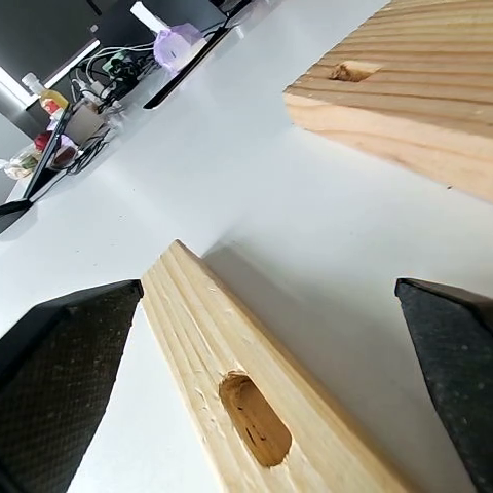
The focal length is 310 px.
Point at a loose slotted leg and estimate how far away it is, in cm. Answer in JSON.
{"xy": [229, 380], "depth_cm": 10.6}
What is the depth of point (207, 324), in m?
0.127
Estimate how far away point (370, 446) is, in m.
0.076
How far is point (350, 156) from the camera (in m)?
0.179
